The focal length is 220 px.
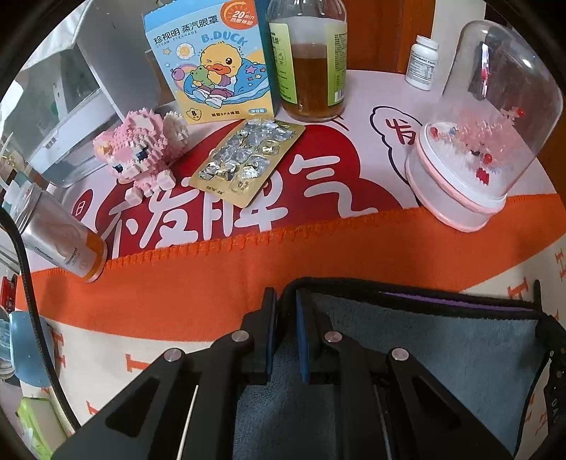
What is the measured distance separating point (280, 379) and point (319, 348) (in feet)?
0.183

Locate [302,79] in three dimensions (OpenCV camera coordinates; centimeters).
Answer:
(2.1, -15.3, 16.7)

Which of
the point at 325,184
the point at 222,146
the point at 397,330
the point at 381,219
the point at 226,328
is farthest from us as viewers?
the point at 222,146

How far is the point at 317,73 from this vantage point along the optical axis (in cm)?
15.8

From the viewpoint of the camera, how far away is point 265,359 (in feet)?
0.221

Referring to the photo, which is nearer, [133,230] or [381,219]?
[381,219]

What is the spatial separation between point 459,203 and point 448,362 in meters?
0.116

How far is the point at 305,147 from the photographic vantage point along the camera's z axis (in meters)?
0.201

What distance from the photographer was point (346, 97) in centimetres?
23.9

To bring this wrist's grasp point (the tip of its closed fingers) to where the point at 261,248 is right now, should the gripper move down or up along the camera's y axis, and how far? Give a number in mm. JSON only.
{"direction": "up", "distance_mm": 28}

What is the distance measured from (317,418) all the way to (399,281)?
4.22 inches

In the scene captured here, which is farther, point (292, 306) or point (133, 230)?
point (133, 230)

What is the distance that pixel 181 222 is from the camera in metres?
0.179

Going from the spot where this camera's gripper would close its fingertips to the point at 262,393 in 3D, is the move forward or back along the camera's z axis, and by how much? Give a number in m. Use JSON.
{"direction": "back", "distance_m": 0.027}

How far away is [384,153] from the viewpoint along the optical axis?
190 millimetres

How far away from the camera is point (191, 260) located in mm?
161

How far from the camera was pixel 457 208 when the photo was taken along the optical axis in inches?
5.05

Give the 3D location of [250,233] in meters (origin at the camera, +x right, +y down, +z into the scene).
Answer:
(-0.024, -0.005, 0.166)

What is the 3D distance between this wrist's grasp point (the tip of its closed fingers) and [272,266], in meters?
0.028

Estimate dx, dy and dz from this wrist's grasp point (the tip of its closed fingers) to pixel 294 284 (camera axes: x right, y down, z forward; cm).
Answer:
(0.8, -0.6, 0.7)

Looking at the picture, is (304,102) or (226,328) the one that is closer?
(226,328)

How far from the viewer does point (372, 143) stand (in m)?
0.197

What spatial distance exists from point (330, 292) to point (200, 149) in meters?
0.200

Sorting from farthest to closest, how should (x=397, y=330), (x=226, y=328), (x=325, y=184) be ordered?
(x=325, y=184) > (x=226, y=328) > (x=397, y=330)

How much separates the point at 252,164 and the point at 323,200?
0.239ft

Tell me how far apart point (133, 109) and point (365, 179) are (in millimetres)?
294

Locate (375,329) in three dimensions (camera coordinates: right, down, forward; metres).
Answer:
(0.059, 0.056, 0.118)
